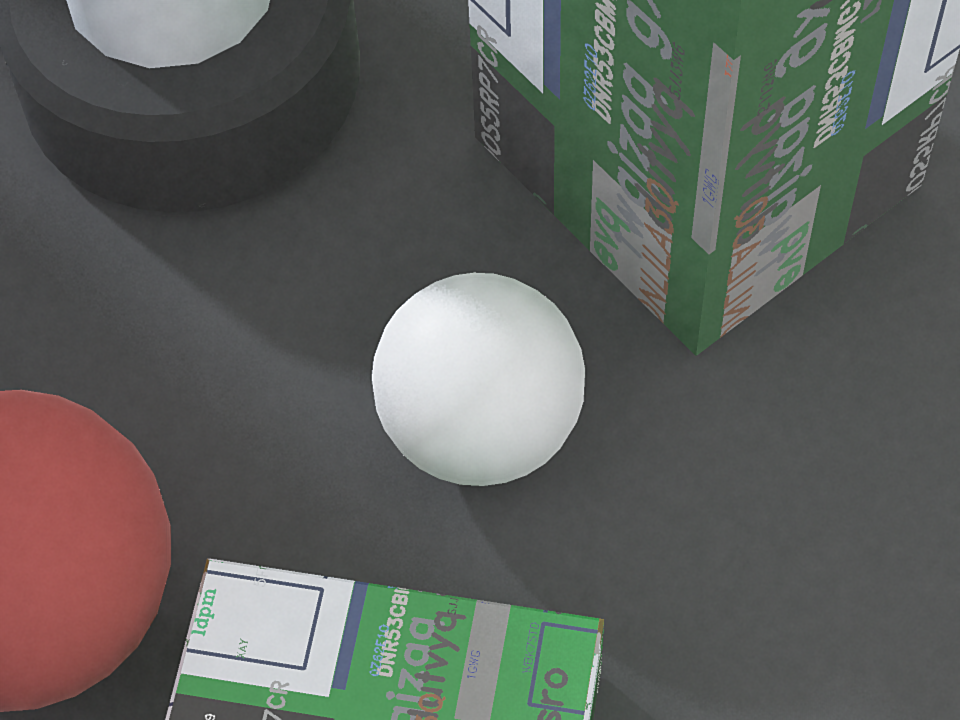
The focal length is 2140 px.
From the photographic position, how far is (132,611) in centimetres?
39.5

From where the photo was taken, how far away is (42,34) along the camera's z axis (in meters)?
0.459

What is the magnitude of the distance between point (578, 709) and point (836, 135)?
0.406 feet

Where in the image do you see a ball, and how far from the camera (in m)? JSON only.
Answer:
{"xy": [478, 379], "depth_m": 0.409}

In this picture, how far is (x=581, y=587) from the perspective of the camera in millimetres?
431

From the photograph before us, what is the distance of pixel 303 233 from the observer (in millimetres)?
474

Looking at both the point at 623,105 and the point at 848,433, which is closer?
the point at 623,105

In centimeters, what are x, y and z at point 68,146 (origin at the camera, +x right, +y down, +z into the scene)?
(-8.9, -4.6, 46.3)

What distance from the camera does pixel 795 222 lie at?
439 millimetres

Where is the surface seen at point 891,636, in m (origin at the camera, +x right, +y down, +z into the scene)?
(0.082, 0.055, 0.425)

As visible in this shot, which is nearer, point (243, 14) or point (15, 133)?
point (243, 14)

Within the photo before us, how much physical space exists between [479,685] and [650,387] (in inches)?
3.53

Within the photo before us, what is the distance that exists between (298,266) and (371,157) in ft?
0.107

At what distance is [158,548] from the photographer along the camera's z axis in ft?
1.315

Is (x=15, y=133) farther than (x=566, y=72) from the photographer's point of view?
Yes

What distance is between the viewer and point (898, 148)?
0.449 metres

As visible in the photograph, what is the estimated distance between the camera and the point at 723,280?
435 mm
